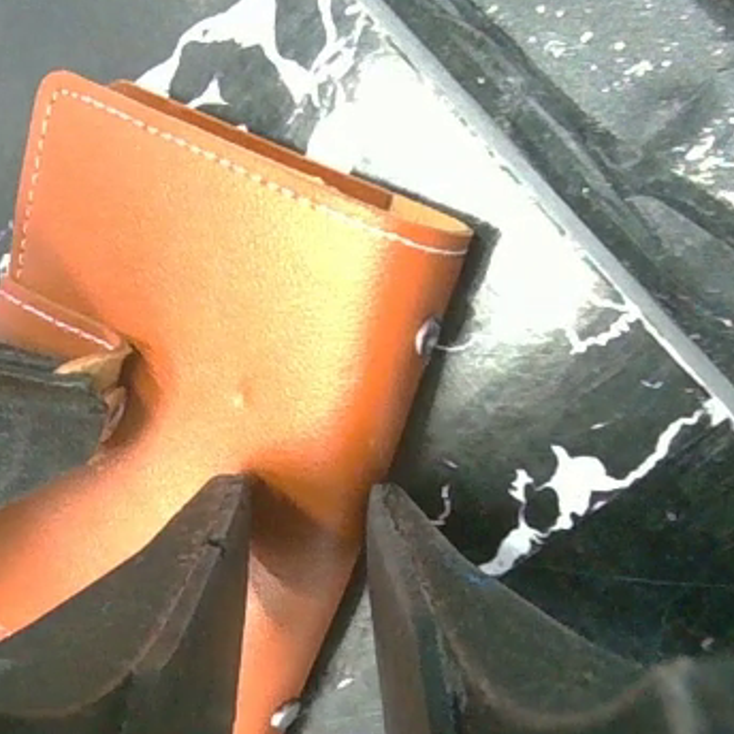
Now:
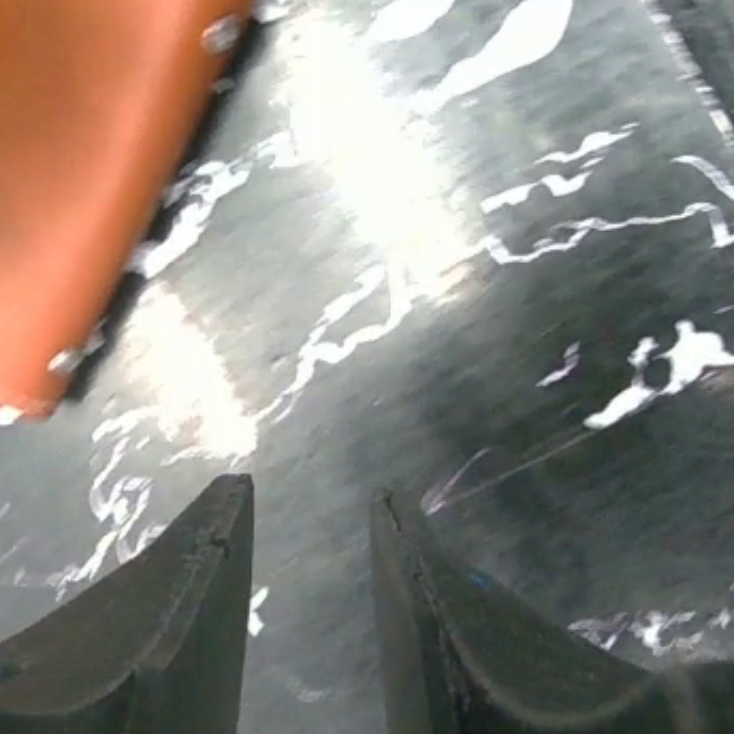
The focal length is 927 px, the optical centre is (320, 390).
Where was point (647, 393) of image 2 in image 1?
[535, 533]
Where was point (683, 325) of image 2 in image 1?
[557, 449]
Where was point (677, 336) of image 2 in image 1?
[554, 462]
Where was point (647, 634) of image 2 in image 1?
out of view
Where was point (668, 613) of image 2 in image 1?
out of view
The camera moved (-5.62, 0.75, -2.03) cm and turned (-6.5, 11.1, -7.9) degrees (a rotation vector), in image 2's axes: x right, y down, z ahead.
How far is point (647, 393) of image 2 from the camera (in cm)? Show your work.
In image 1: (535, 533)
Lens distortion: small
Without the rotation = (535, 533) rotated by (6.5, -11.1, 7.9) degrees = (337, 440)
Shift in x = 337 - 647 = -310 px
Pixels from centre = 337 - 320 = 17 px
Depth = (focal length * move right - pixels from centre * move ahead) / shift = (927 * (-5.62) - 17 * (-2.03)) / (-310) = (-5209.74 - (-34.51)) / (-310) = -5175.23 / (-310) = 16.7 cm
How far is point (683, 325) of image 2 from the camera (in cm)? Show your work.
In image 1: (557, 449)
Lens distortion: small
Without the rotation = (557, 449) rotated by (6.5, -11.1, 7.9) degrees = (370, 362)
Shift in x = 370 - 683 = -313 px
Pixels from centre = 370 - 320 = 50 px
Depth = (focal length * move right - pixels from centre * move ahead) / shift = (927 * (-5.62) - 50 * (-2.03)) / (-313) = (-5209.74 - (-101.5)) / (-313) = -5108.24 / (-313) = 16.3 cm
